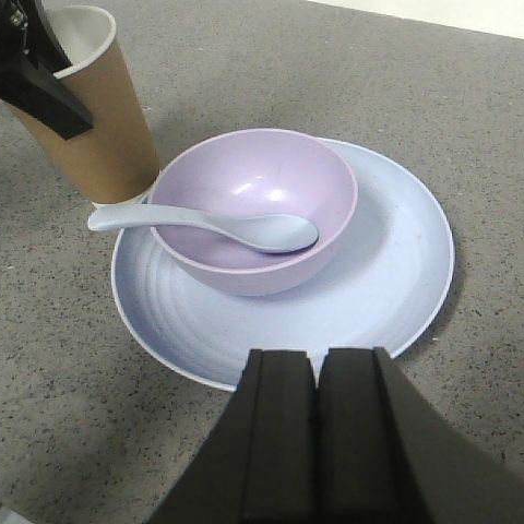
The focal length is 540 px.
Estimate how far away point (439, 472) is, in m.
0.07
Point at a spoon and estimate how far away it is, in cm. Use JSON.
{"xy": [278, 231], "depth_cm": 38.5}
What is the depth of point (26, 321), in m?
0.35
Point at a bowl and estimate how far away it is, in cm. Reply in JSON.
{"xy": [249, 171], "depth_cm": 40.1}
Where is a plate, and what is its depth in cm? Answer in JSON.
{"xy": [383, 288], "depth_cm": 35.9}
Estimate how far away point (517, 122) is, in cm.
48.9
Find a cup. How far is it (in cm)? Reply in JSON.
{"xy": [111, 161], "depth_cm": 36.9}
